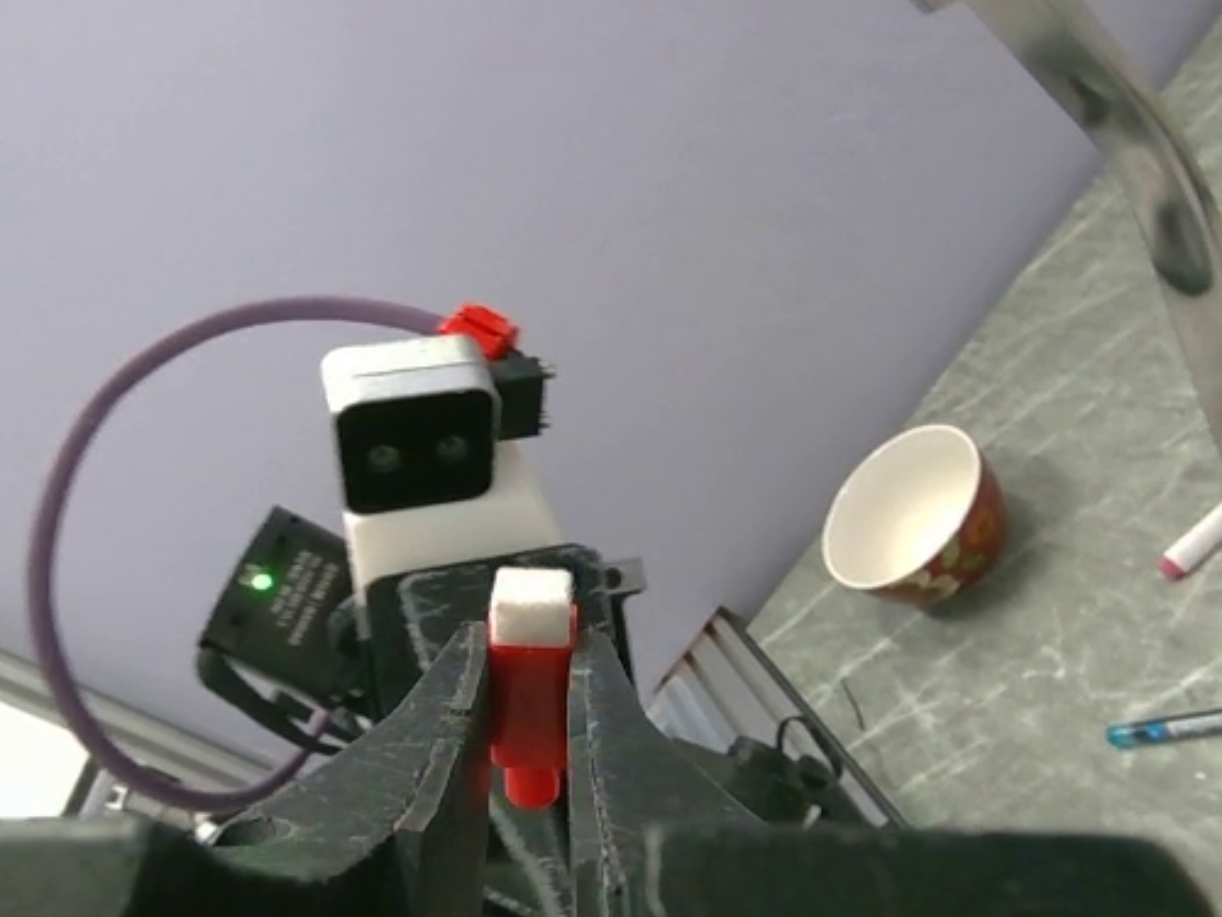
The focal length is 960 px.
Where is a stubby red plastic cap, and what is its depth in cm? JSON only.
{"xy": [531, 715], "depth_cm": 13.8}
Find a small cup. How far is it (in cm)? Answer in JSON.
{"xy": [907, 514], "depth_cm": 62.5}
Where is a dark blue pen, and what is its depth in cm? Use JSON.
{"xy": [1218, 722], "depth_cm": 42.3}
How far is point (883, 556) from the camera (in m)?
0.62
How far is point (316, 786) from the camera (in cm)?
8.7
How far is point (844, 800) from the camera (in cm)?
58.2
